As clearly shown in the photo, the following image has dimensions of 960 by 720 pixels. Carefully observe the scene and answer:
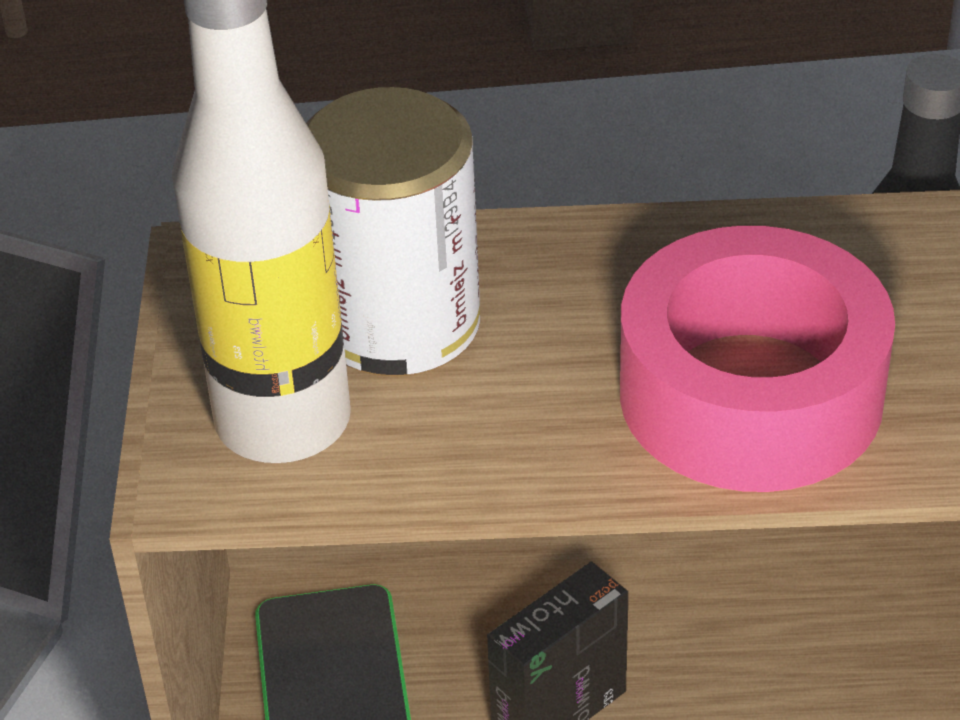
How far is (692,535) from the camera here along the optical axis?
119.8 cm

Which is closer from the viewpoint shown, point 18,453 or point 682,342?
point 682,342

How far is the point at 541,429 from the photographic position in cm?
92.8

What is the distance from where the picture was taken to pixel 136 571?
90.4cm

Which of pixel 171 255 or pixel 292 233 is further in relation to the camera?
pixel 171 255

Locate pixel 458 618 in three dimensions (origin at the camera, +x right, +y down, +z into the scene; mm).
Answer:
(-12, 142, 1182)

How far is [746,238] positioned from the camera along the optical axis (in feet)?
3.08

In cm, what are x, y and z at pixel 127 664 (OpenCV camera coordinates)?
(-19.3, 16.7, 117.7)

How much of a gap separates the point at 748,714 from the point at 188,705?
0.978 ft

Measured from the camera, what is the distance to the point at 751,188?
57.12 inches

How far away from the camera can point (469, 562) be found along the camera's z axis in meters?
1.21

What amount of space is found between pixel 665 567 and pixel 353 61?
63.60 inches

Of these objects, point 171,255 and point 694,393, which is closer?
point 694,393

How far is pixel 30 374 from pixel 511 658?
0.31 meters

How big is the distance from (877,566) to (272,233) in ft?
1.65

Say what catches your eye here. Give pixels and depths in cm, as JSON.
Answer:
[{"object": "can", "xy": [401, 228], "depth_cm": 88.9}, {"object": "box", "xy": [562, 651], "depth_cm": 107.0}]

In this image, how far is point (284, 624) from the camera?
1.17 m

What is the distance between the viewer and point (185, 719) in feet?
3.35
